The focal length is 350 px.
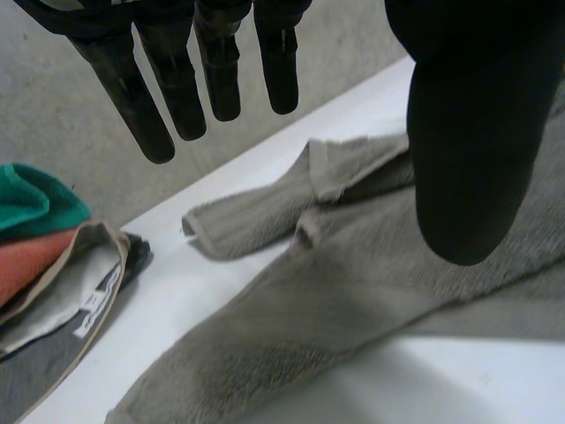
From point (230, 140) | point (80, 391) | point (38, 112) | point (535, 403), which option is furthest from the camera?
point (230, 140)

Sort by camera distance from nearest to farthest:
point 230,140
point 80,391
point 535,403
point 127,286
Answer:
point 535,403 → point 80,391 → point 127,286 → point 230,140

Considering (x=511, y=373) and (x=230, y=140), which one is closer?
(x=511, y=373)

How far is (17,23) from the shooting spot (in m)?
0.51

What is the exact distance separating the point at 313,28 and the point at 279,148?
326 millimetres

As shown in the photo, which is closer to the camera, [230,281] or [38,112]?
[230,281]

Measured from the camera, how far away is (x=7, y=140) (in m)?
0.53

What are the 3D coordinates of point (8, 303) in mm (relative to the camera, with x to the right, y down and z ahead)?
(-233, 75, 290)

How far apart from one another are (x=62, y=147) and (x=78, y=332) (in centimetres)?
38.5

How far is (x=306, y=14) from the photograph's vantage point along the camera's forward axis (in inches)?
28.49

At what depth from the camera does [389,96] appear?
581mm

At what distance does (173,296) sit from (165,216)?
0.861ft

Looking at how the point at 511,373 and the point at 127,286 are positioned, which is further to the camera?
the point at 127,286

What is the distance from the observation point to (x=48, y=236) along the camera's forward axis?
1.150 feet

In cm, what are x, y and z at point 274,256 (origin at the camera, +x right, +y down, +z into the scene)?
(-0.8, 3.5, 29.4)

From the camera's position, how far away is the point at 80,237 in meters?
0.33

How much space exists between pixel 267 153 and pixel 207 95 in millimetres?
170

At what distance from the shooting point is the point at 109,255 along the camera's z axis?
363 millimetres

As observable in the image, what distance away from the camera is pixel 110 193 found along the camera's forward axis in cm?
60.9

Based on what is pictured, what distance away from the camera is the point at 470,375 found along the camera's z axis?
0.15 metres

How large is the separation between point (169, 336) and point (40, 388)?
0.342 ft

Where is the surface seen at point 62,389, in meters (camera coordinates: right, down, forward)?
(-0.165, 0.130, 0.256)

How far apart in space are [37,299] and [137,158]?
1.173 ft
